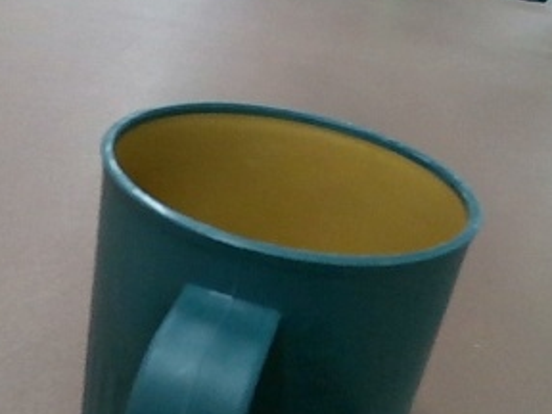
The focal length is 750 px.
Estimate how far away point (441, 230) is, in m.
0.16
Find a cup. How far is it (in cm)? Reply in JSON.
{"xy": [278, 259], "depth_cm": 12.7}
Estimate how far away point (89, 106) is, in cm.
47.5
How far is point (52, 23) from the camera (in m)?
0.67
